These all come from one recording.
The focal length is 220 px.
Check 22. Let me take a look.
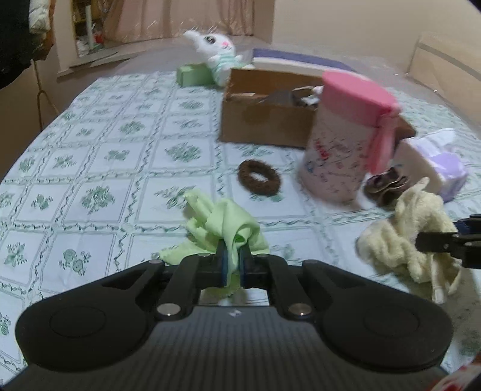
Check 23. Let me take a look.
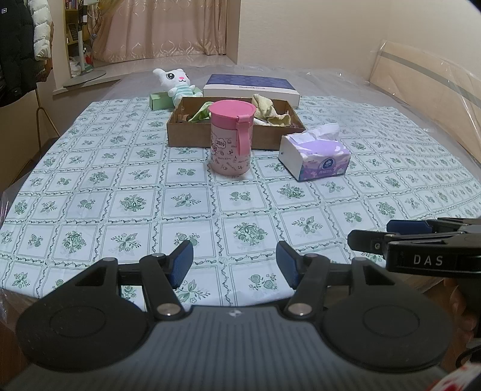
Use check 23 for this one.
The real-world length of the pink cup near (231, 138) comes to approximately 15.9 cm.
